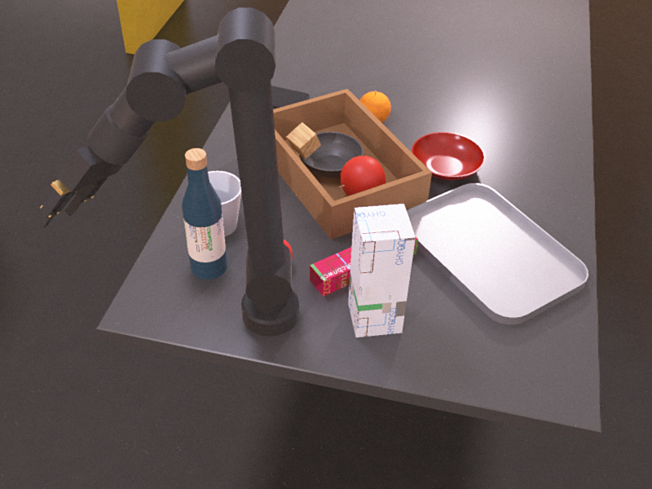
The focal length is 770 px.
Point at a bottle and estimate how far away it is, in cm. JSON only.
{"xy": [203, 220], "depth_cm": 116.3}
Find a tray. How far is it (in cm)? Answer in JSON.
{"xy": [495, 253], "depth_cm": 130.6}
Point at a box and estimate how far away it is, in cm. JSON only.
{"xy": [380, 269], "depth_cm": 107.3}
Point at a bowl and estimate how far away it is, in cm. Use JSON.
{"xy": [332, 154], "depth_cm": 148.8}
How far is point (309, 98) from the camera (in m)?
1.637
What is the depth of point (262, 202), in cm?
100.4
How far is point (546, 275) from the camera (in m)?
1.272
